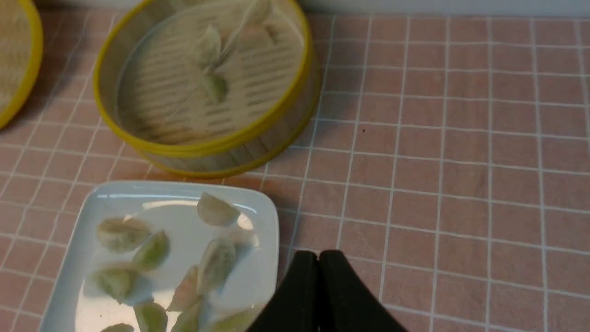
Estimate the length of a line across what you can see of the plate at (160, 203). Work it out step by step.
Physical size ≈ 13.5 cm
Opposite edges: (159, 181), (159, 304)
Apparent size = 304 - 181 = 123 px
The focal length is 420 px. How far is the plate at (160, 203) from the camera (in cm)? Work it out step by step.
Distance from the camera = focal length · physical size / apparent size = 420 · 13.5 / 123 = 46.1 cm
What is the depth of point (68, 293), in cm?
46.4
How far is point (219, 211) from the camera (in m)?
0.46
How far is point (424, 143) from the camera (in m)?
0.47
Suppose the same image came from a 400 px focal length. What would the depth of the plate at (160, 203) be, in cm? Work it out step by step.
Distance from the camera = focal length · physical size / apparent size = 400 · 13.5 / 123 = 43.9 cm
